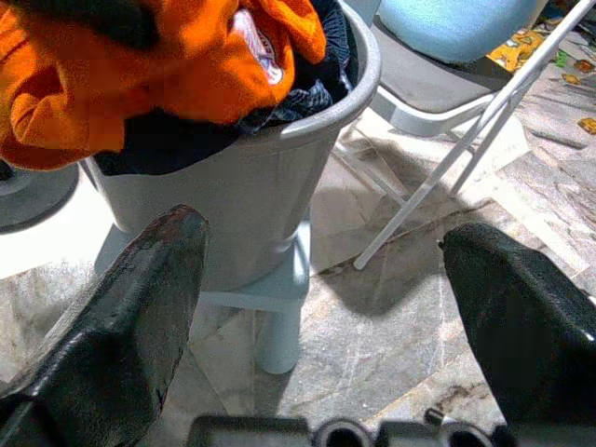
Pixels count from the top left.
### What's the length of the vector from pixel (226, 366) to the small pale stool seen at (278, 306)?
28.1 centimetres.

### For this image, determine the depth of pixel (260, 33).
25.5 centimetres.

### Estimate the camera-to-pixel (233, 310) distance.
80.8 centimetres.

